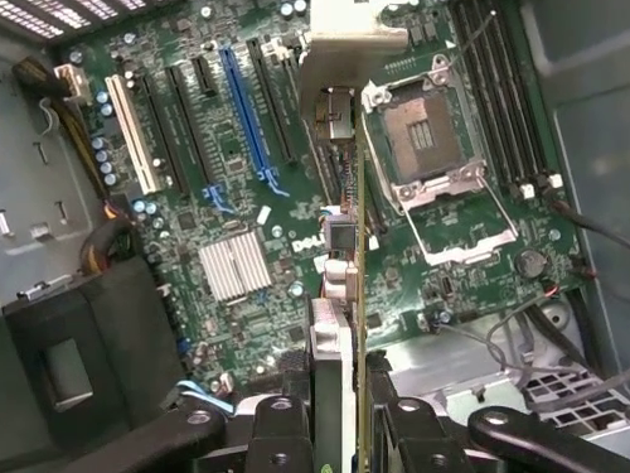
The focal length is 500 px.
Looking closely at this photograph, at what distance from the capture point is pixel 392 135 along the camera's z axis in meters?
0.36

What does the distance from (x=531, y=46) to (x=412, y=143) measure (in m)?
0.11

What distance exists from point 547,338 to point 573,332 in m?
0.02

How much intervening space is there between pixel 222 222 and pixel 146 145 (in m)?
0.08

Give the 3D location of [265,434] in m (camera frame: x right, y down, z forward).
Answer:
(-0.009, 0.037, 0.095)

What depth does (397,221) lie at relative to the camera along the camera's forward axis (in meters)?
0.37

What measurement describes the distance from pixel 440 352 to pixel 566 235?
5.12 inches

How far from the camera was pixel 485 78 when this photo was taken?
0.35m

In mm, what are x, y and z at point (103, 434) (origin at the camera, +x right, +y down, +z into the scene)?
(-108, 101, 255)

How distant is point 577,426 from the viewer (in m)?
0.32

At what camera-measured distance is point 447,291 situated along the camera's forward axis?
36.1 centimetres

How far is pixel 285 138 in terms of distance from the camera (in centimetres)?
35.4

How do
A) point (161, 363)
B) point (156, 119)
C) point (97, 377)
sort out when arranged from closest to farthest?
point (97, 377) → point (161, 363) → point (156, 119)

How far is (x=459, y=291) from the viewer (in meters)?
0.38

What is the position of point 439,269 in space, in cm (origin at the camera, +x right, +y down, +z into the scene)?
(9.2, 2.4, 37.1)

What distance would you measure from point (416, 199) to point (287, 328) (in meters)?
0.14

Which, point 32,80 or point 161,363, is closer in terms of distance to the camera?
point 32,80

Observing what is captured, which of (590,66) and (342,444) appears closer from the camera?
(342,444)

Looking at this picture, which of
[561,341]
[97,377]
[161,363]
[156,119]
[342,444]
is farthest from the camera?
[561,341]

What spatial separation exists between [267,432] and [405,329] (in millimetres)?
294

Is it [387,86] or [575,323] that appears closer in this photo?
[387,86]

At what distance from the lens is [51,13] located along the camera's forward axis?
0.30 metres

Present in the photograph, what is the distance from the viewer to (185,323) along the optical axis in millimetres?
377
